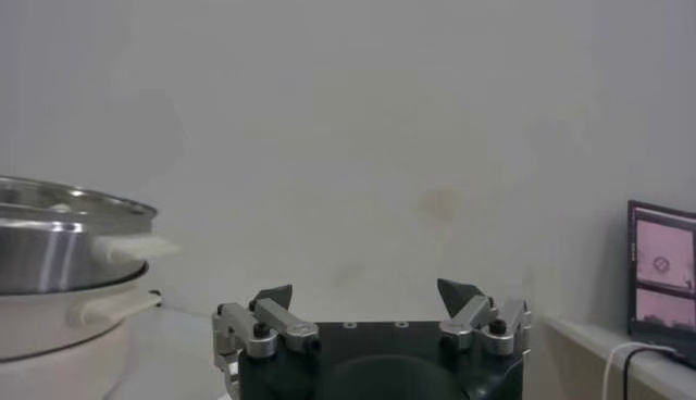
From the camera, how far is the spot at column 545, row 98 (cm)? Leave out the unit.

71.2

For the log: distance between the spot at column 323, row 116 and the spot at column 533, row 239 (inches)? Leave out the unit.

19.1

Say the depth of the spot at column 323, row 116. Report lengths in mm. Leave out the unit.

722

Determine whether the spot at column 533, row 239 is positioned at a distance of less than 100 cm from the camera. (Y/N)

Y

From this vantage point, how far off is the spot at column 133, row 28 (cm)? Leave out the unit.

75.7

